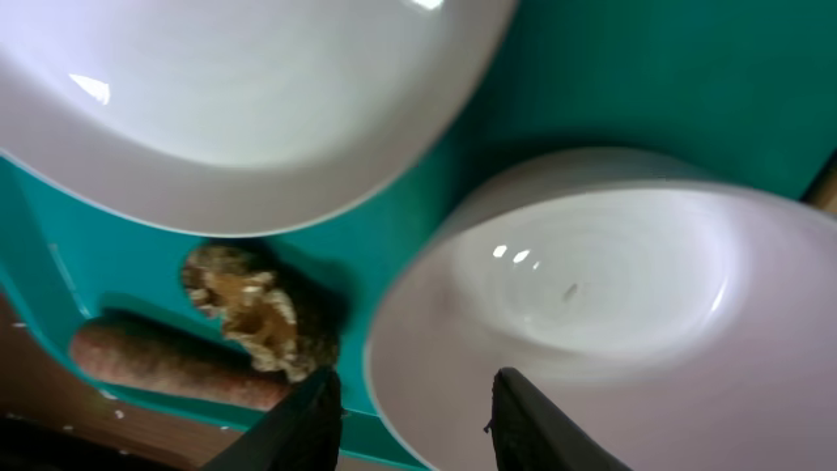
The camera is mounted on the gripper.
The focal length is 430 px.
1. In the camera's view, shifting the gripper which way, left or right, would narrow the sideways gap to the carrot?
left
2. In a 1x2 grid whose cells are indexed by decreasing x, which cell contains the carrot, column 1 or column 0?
column 1
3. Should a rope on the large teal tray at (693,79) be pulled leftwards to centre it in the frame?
yes
